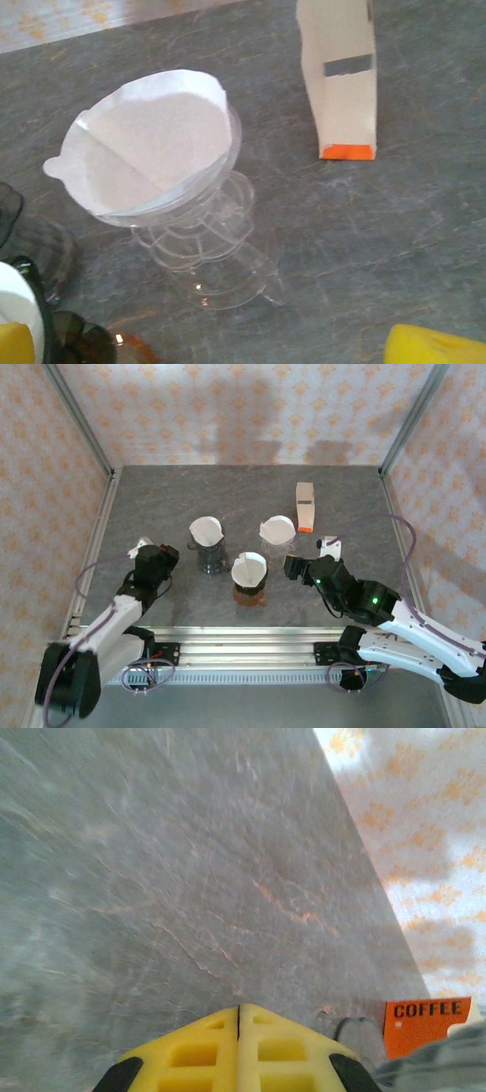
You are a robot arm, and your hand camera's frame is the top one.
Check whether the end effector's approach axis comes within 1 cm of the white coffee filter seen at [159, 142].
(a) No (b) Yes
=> a
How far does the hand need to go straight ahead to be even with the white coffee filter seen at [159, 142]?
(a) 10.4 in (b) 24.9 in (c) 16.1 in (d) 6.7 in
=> d
